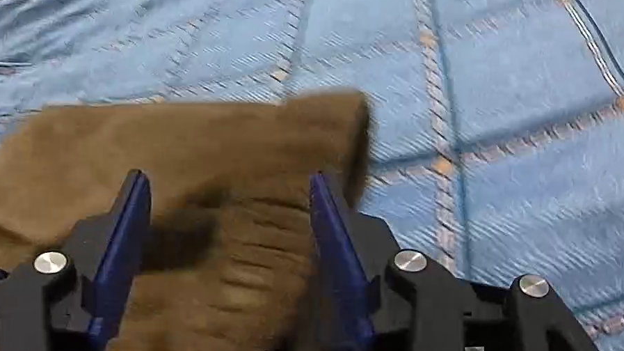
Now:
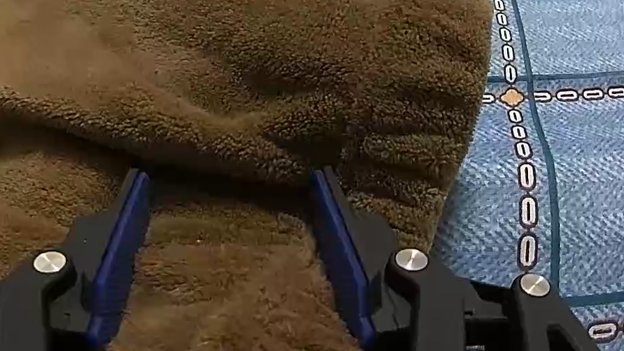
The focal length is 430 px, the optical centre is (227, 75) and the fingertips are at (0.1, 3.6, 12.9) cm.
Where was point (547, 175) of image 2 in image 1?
[463, 236]
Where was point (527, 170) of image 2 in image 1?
[446, 234]
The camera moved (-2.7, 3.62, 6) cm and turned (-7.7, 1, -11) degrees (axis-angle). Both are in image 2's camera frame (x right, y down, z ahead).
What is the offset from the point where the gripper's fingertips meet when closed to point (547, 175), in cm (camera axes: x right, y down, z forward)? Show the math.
Same point in image 1: (463, 236)
Lens distortion: too large to triangulate
Depth by eye ≈ 13.0 cm
Right of the camera ≈ 12.5 cm
Down from the camera ≈ 3.9 cm
From the fingertips = (right, down, depth) - fingertips = (12.5, 3.9, 13.0) - (0.1, 3.6, 12.9) = (12.4, 0.3, 0.1) cm
Would the fingertips close on that exact spot? no
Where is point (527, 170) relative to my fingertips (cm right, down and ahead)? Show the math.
Same point in image 1: (446, 234)
Lens distortion: too large to triangulate
Depth by eye ≈ 13.6 cm
Right of the camera ≈ 11.9 cm
Down from the camera ≈ 3.7 cm
From the fingertips = (right, down, depth) - fingertips = (11.9, 3.7, 13.6) - (0.1, 3.6, 12.9) = (11.8, 0.1, 0.7) cm
Would the fingertips close on that exact spot? no
